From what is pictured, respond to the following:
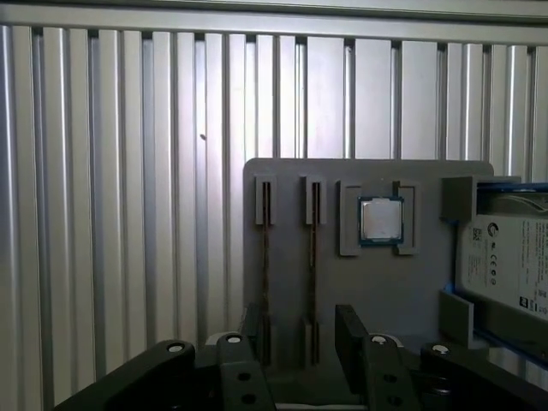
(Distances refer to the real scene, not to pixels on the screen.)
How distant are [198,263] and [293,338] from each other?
0.10 meters

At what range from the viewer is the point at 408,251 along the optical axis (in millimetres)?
264

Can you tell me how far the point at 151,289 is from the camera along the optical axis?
264 millimetres

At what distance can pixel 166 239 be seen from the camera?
0.863 ft

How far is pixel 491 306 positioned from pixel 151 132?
0.28m

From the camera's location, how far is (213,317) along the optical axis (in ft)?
0.88

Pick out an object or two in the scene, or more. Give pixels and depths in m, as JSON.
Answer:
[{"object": "grey fixture plate", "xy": [410, 300], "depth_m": 0.276}, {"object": "silver hard drive", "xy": [504, 258], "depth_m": 0.223}, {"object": "square silver processor", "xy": [380, 221], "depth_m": 0.259}]

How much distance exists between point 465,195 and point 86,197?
28.3 cm

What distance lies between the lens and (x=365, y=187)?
26.6cm

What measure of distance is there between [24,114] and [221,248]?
7.02 inches

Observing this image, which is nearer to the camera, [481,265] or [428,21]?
[481,265]

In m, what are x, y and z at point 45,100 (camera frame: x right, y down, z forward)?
(-0.172, -0.082, 0.252)

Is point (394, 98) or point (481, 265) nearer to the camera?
point (481, 265)

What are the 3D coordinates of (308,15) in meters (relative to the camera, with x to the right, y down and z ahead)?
(0.027, -0.156, 0.270)

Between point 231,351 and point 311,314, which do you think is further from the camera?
point 311,314

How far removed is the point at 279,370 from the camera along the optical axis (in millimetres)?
269

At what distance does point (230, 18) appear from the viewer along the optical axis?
261 mm

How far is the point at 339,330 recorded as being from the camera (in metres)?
0.14
